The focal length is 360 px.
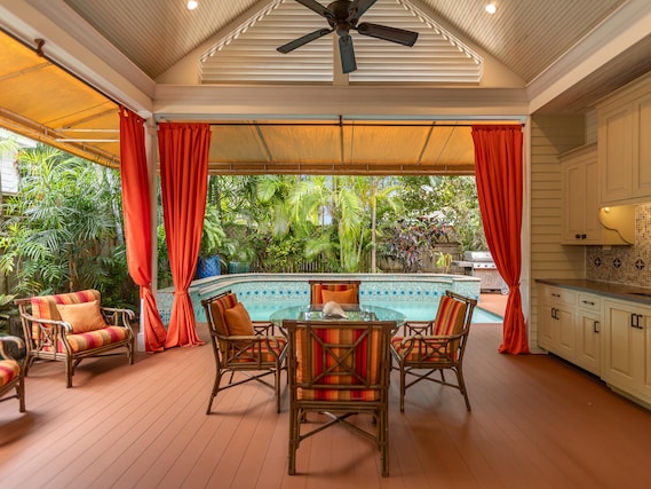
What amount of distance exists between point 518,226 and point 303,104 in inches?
121

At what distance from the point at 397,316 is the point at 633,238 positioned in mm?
2704

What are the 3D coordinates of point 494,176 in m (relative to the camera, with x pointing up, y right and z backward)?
(0.85, 2.12, -4.46)

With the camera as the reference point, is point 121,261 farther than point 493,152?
Yes

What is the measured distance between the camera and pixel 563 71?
3.76 meters

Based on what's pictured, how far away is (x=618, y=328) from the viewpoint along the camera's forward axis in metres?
3.07

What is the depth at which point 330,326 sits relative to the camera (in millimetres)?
2071

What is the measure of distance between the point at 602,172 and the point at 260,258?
815 centimetres

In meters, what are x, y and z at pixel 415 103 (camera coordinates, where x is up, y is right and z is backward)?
(1.75, 1.13, -4.47)

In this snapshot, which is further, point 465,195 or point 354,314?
point 465,195

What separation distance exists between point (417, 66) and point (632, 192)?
2720 millimetres

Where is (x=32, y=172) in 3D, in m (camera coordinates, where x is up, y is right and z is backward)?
(0.96, -3.89, -5.01)

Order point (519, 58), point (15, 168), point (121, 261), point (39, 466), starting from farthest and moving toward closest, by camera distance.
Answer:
point (121, 261) → point (15, 168) → point (519, 58) → point (39, 466)

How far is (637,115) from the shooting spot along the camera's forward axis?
312 cm

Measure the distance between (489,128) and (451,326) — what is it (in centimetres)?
282

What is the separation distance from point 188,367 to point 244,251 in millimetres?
6029

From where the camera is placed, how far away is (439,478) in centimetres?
207

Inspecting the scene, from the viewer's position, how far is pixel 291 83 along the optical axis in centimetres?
454

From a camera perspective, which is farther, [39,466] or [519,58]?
[519,58]

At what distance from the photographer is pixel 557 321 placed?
4.01 metres

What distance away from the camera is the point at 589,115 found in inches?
170

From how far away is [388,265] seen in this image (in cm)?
1029

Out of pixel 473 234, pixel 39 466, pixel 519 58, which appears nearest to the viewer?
pixel 39 466
